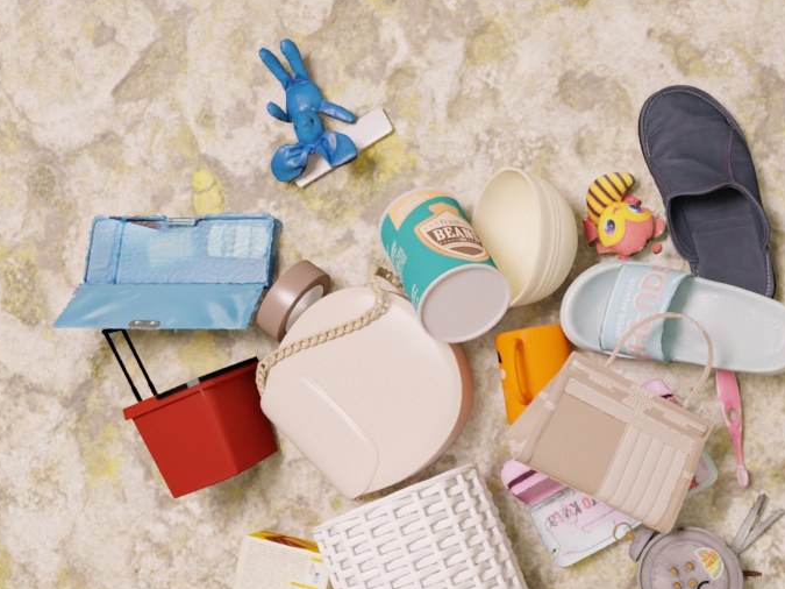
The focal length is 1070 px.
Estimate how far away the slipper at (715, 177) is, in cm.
112.3
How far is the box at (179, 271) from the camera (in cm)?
122.8
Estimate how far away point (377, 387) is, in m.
1.109
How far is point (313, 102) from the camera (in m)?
1.194
